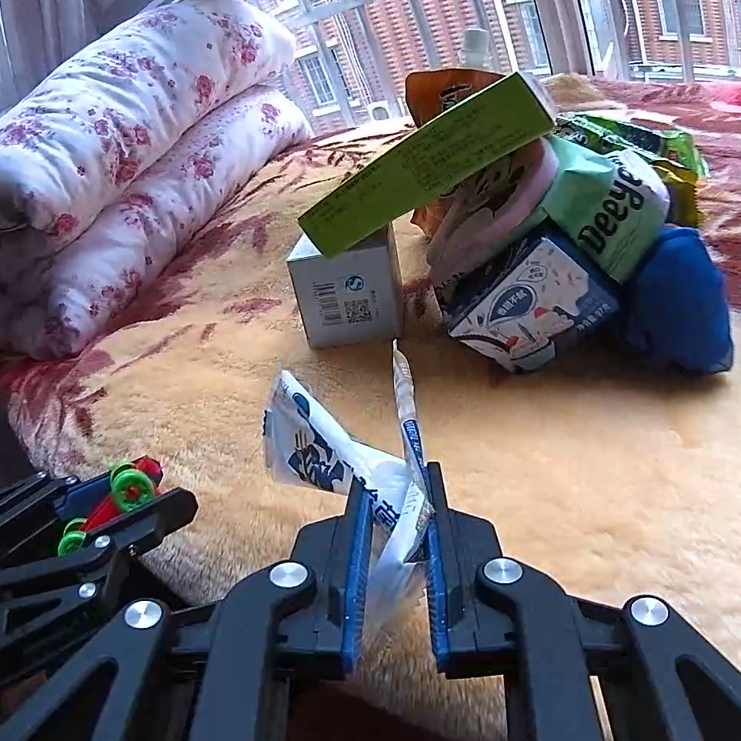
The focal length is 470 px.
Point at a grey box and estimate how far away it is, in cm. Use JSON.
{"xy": [348, 289], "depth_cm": 27.6}
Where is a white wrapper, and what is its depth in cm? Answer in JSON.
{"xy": [332, 458], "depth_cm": 14.1}
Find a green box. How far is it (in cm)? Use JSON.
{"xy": [432, 166], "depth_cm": 20.3}
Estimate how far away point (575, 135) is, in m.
0.239
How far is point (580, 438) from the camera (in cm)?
19.0
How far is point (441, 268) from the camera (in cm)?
26.1
